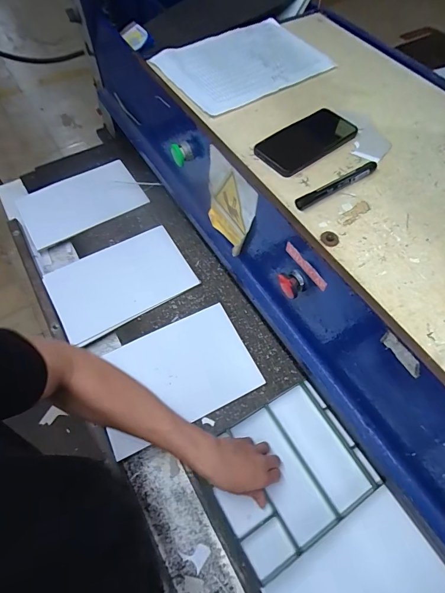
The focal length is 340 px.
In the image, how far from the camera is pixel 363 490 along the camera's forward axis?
558 mm

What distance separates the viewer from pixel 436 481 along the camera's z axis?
1.400 ft

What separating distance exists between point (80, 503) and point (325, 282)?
14.08 inches

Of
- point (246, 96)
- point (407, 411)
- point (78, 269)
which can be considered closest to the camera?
point (407, 411)

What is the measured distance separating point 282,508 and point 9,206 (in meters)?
0.932

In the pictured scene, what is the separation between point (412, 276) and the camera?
415 mm

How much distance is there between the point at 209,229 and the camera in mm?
677

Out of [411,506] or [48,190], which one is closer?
[411,506]

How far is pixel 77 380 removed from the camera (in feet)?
1.356

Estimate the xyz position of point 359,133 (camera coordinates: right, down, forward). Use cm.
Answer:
(21.9, -26.0, 55.0)

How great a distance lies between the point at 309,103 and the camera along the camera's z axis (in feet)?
1.939

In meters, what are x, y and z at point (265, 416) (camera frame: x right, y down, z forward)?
(0.078, 0.216, 0.620)

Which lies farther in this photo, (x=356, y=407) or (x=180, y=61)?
(x=180, y=61)

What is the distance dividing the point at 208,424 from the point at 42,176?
2.617 feet

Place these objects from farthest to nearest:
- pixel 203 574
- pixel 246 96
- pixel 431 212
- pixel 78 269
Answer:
pixel 78 269 → pixel 246 96 → pixel 203 574 → pixel 431 212

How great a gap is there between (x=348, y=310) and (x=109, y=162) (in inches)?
31.64

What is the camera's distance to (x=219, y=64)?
635 millimetres

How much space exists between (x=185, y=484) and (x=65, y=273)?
51.5 cm

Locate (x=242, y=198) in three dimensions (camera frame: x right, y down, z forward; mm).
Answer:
(30, -150, 529)

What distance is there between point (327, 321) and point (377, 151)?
28.4cm

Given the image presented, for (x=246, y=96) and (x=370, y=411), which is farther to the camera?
(x=246, y=96)

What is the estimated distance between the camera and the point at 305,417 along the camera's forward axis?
621 millimetres

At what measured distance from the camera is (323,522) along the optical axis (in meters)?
0.538
